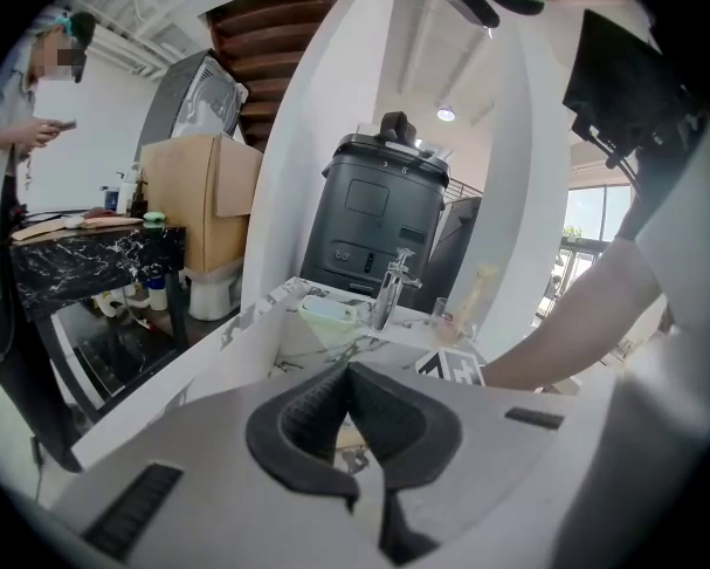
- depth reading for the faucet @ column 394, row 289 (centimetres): 35.4
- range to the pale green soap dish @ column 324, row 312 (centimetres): 35.1
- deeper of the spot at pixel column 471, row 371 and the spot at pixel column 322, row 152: spot at pixel column 322, row 152
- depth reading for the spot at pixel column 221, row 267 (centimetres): 59.7
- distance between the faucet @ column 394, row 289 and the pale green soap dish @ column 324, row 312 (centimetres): 14.9
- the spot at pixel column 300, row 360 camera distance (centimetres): 37.5
